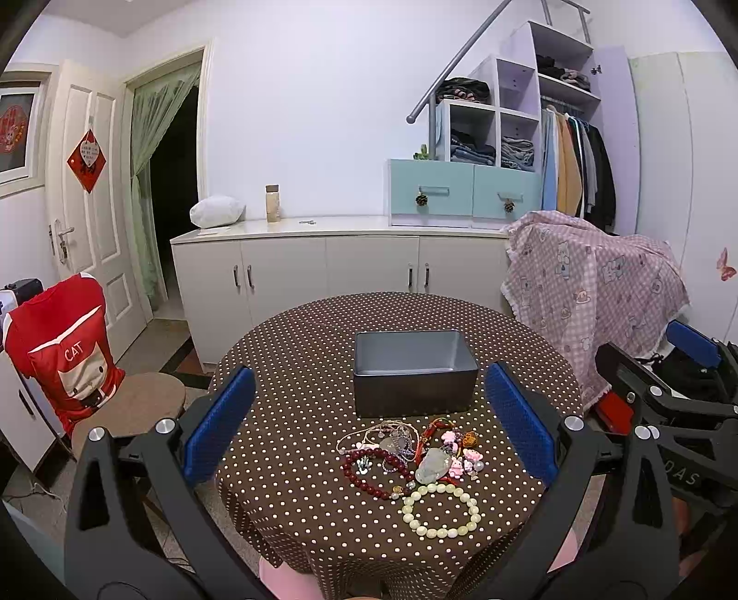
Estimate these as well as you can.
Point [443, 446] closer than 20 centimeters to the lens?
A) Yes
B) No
B)
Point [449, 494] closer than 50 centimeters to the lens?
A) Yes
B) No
A)
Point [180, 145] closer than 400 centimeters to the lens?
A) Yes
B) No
A)
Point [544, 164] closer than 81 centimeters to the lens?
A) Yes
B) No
B)
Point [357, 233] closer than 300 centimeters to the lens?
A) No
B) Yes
B)
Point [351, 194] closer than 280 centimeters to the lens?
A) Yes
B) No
A)
